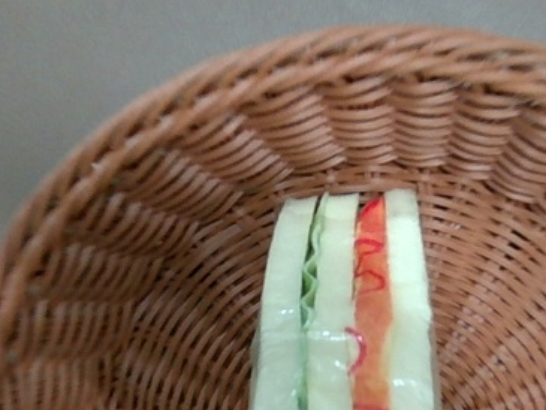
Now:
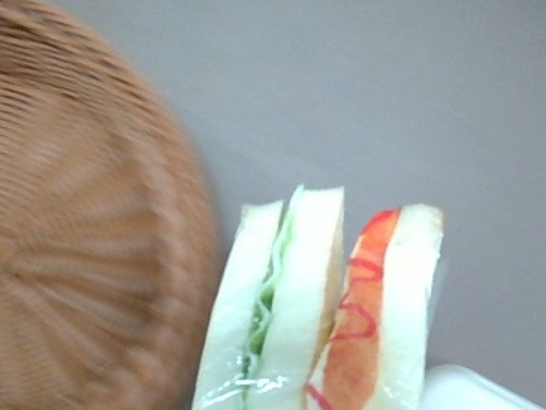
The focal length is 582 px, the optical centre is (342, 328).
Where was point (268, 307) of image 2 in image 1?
moved
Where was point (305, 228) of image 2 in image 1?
moved
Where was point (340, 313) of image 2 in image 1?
moved
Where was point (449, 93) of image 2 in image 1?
out of view
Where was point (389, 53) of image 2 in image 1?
out of view
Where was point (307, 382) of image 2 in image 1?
moved
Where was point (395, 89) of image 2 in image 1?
out of view
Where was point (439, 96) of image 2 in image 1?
out of view
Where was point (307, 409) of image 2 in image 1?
moved
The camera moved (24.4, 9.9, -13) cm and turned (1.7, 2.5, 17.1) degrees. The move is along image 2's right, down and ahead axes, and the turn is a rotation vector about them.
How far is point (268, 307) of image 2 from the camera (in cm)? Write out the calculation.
In image 1: it moved, so can't triangulate
Estimated depth ≈ 12.0 cm
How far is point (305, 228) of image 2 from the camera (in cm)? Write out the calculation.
In image 1: it moved, so can't triangulate
Estimated depth ≈ 12.8 cm
